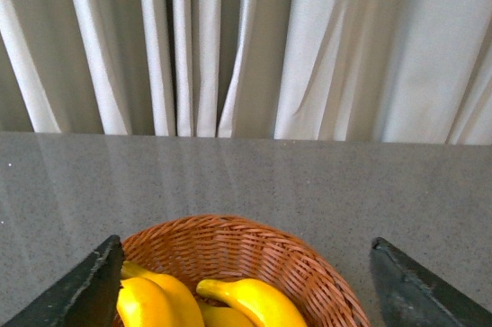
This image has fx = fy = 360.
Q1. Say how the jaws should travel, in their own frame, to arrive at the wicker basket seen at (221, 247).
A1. left by 0.4 cm, down by 17.6 cm, forward by 19.0 cm

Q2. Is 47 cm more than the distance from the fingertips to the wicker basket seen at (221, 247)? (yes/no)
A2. yes

